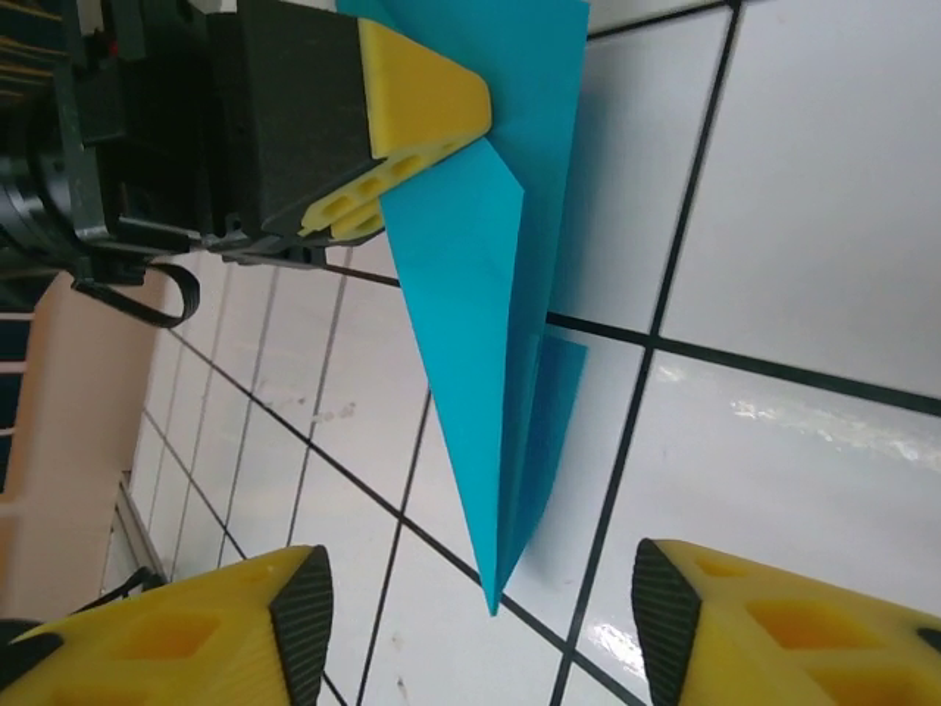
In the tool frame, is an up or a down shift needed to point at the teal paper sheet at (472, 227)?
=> up
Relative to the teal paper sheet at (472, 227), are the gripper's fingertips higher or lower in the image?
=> lower
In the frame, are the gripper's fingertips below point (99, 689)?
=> no
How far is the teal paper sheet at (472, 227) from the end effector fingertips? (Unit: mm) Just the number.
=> 103
